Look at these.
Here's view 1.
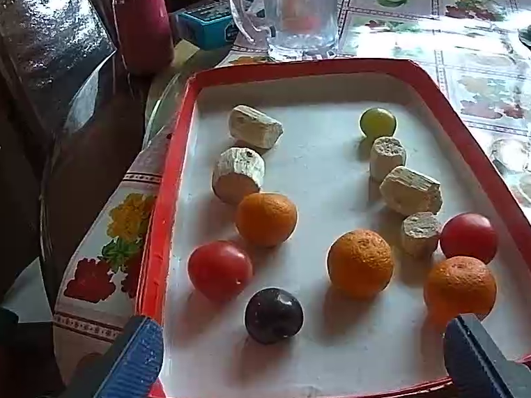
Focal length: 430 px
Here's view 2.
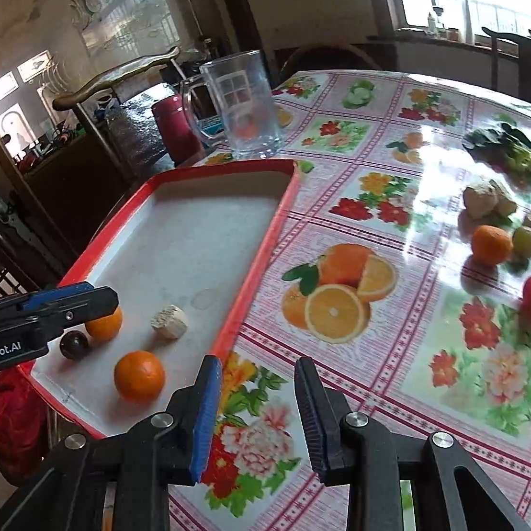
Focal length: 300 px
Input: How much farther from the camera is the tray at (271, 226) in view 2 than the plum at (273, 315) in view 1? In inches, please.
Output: 1.3 in
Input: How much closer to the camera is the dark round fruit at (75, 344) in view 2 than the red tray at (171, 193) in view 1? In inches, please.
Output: 1.7 in
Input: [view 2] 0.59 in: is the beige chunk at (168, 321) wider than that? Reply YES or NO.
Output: YES
